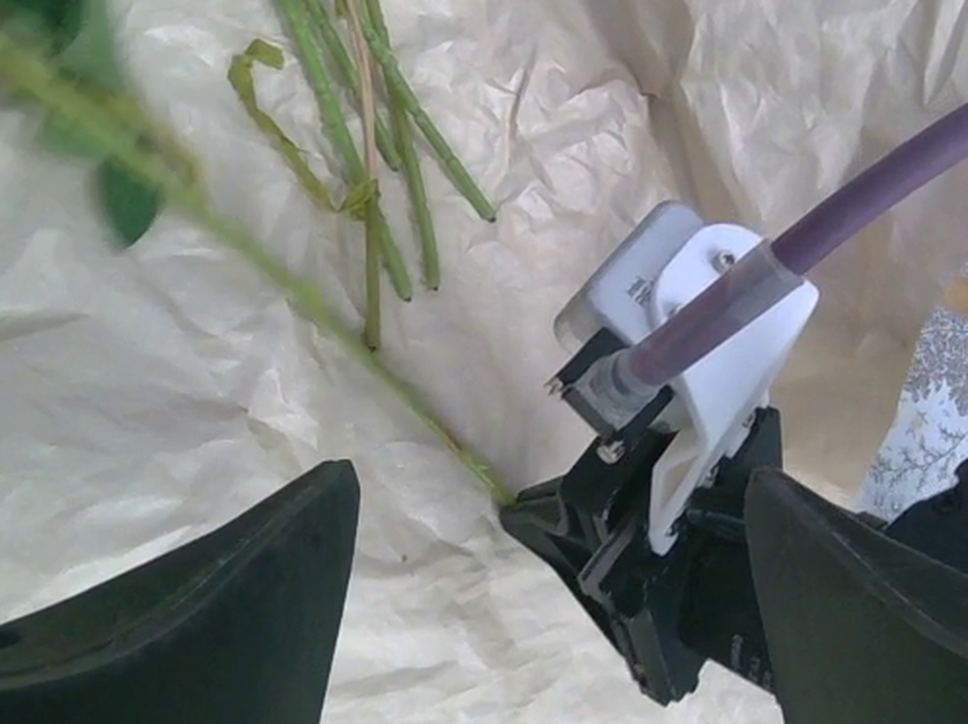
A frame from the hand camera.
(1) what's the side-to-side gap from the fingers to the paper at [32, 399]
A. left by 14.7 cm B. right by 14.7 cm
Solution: A.
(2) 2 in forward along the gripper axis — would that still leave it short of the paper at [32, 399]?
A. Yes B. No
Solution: A.
